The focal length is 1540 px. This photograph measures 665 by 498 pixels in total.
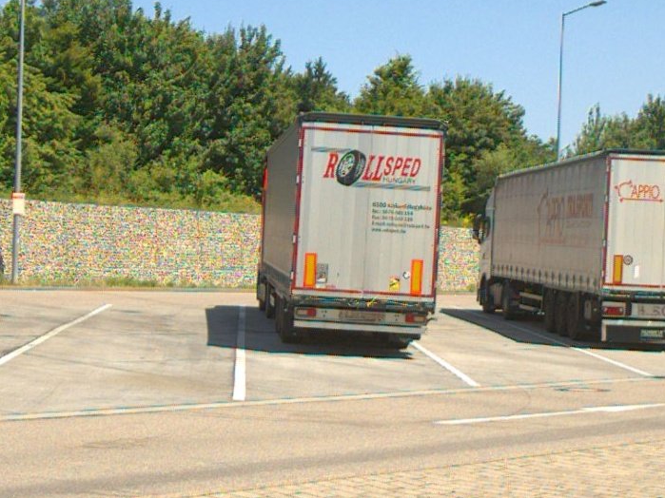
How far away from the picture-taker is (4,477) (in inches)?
430

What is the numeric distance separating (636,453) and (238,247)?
1728 inches

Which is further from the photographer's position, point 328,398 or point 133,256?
point 133,256

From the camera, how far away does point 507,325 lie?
39131 millimetres

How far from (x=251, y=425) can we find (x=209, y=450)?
2676mm

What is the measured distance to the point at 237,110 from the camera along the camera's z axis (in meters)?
59.9

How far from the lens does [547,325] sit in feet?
124

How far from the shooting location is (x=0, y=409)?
16644 millimetres

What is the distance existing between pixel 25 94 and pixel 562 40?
2703 cm

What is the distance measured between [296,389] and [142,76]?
3842 centimetres

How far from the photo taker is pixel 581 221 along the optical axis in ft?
113

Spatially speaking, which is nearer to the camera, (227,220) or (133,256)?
(133,256)

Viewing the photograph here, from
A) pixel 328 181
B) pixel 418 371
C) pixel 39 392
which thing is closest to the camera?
pixel 39 392

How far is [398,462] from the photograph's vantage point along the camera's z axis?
12382mm

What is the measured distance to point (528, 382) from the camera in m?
23.4

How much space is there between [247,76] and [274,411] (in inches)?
1767

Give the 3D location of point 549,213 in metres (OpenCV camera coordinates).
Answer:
(5.33, -0.84, 38.12)

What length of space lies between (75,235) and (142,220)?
3024 millimetres

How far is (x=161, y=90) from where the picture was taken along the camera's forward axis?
57.2 meters

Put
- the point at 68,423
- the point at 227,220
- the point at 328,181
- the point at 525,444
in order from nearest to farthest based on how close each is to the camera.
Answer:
the point at 525,444, the point at 68,423, the point at 328,181, the point at 227,220

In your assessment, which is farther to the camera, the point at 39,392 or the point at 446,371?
the point at 446,371

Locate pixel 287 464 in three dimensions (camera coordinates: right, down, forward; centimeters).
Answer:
(-35, 158, 1183)

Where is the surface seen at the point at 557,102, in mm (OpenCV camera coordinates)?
(10081, -6278, 69513)
